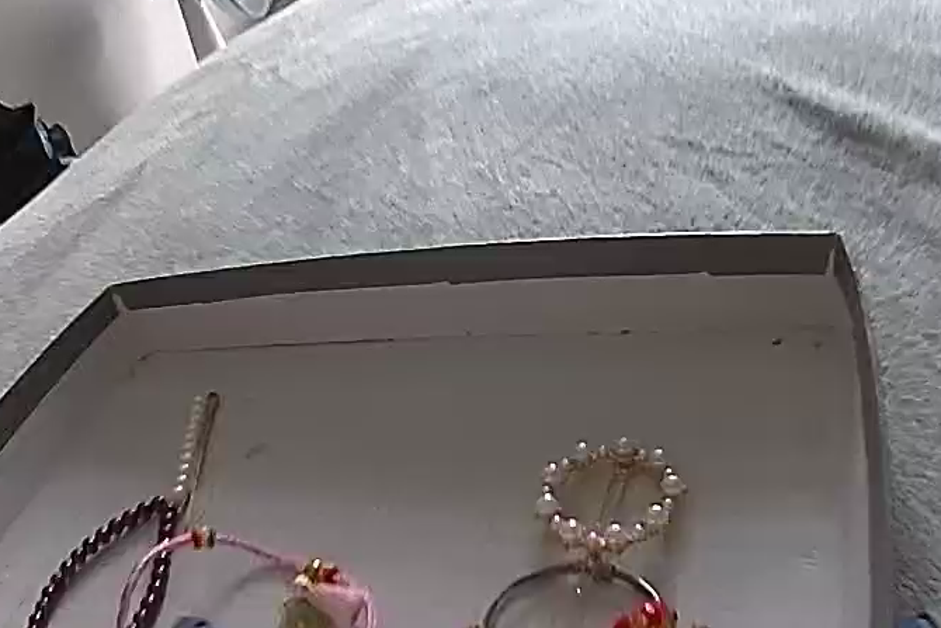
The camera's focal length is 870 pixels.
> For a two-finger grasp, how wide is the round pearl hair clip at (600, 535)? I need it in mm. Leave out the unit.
39
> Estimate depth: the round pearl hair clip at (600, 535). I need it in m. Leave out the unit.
0.224
